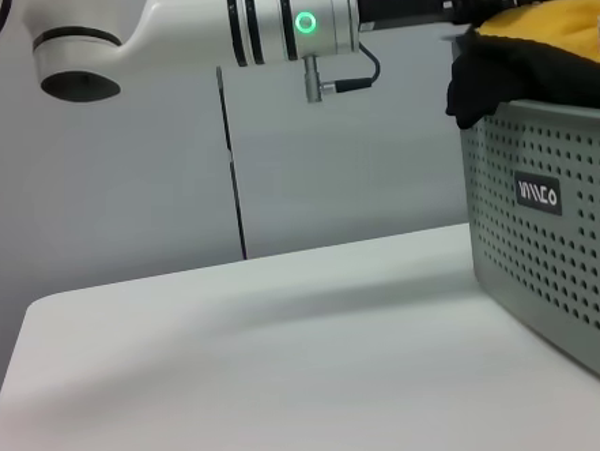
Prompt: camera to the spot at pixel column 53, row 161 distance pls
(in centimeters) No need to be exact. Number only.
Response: 80

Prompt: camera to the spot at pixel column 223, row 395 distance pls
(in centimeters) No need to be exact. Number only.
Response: 53

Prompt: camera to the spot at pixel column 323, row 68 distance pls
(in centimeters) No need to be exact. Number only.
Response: 83

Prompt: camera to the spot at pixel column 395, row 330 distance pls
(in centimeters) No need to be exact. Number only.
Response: 59

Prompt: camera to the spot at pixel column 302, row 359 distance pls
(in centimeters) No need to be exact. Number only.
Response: 57

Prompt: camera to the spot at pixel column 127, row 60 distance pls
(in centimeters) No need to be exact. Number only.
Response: 50

